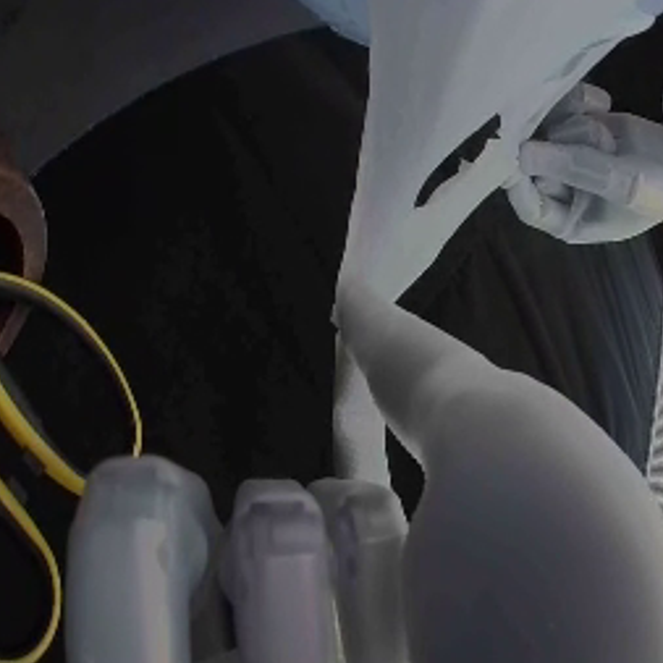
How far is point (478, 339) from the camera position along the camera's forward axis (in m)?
0.74

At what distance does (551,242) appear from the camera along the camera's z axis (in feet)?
3.19

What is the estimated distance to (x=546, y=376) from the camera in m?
0.83

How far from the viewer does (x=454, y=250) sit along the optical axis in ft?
2.56
